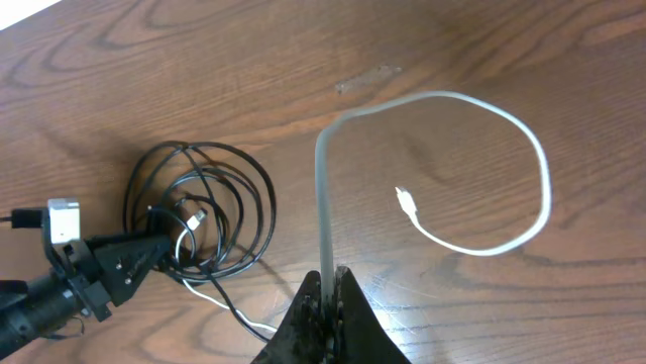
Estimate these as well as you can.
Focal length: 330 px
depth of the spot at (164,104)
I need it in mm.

Depth: 474 mm.

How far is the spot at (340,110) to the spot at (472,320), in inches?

About 11.0 in, straight-line.

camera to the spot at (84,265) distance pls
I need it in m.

Roughly 0.343 m from the viewpoint.

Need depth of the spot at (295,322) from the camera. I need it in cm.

It's about 6.3 cm away.

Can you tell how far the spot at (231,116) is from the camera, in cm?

Somewhere near 44.5 cm.

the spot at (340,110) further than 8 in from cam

yes

